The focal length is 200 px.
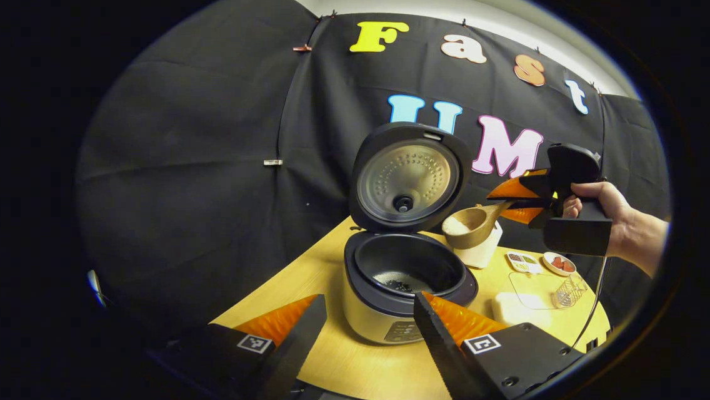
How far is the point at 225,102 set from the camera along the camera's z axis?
0.529 m

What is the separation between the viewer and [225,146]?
0.607 m

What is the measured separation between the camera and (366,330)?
24.0cm

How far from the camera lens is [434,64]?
66.2 cm

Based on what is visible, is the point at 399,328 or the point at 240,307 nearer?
the point at 399,328

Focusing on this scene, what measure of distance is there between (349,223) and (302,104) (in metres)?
0.664

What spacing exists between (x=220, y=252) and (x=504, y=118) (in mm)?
1370

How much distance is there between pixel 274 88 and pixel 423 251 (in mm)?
915

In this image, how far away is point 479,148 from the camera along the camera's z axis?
707 millimetres

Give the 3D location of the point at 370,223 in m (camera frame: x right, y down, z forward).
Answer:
(0.031, 0.055, 0.405)

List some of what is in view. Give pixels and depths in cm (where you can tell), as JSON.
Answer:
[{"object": "wooden spoon", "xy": [471, 225]}, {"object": "rice cooker", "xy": [383, 318], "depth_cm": 21.8}]

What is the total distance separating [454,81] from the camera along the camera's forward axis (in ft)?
2.167

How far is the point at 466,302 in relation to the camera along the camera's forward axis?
22.3cm

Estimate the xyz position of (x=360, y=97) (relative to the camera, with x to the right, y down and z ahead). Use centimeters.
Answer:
(1.8, -52.6, 80.0)

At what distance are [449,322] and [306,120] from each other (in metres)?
0.964

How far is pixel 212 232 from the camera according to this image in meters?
0.613

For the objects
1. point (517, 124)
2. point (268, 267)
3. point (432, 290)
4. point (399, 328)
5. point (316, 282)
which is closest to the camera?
point (399, 328)

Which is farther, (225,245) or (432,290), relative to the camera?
(225,245)
